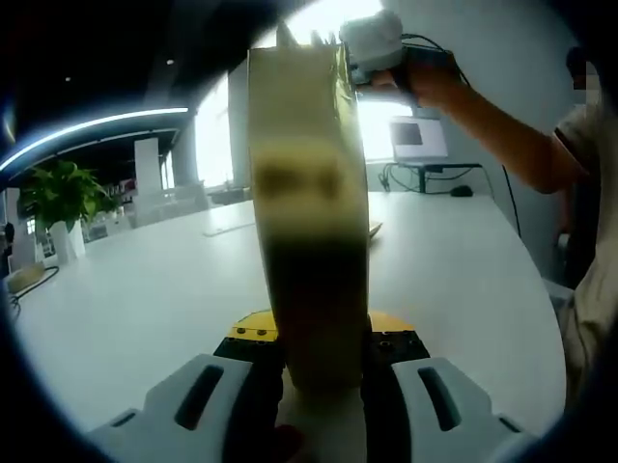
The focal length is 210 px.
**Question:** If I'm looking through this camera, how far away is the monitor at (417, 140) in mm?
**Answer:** 813

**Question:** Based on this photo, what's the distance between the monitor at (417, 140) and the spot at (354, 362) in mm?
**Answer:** 987

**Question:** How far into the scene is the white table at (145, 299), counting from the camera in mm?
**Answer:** 166

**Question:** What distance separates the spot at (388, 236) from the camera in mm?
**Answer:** 328

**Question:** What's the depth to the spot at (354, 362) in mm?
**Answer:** 78

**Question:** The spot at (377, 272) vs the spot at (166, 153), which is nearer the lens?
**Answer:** spot at (377, 272)

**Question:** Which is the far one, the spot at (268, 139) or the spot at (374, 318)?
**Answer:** spot at (374, 318)

